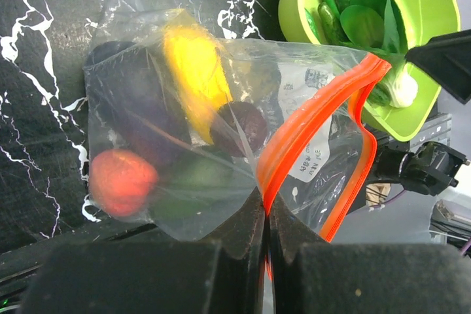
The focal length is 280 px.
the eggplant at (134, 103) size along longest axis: 5.3 in
